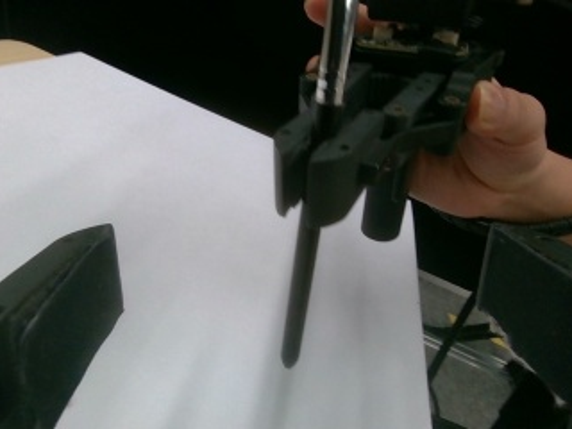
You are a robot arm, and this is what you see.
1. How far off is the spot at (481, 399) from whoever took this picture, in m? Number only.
1.09
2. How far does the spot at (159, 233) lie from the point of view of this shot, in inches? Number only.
11
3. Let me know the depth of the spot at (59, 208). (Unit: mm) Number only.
271
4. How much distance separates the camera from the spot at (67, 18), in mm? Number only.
1168
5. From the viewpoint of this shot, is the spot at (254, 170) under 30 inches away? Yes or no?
yes
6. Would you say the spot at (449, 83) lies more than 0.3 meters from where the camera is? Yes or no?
no
